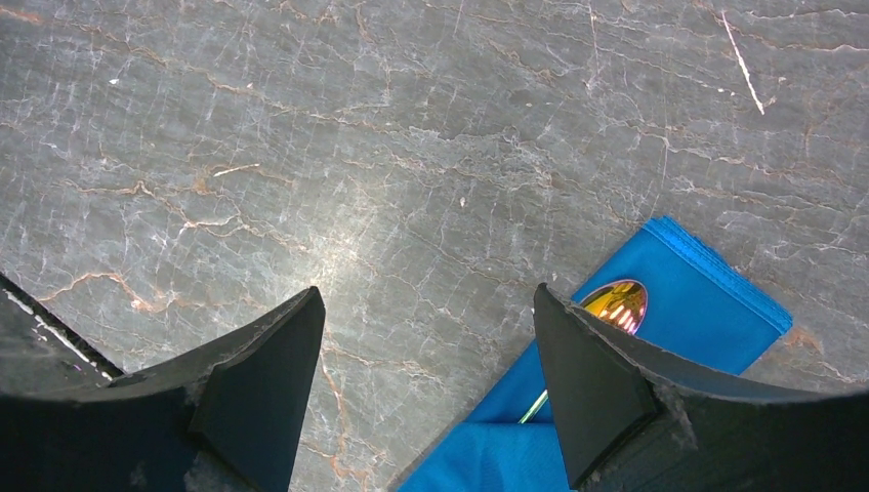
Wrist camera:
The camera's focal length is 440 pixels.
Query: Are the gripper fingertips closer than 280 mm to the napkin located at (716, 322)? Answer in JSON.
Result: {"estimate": true}
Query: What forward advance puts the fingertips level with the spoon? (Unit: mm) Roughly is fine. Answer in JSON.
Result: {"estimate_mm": 49}
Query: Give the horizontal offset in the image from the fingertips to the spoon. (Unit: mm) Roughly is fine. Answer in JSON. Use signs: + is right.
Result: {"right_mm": 104}
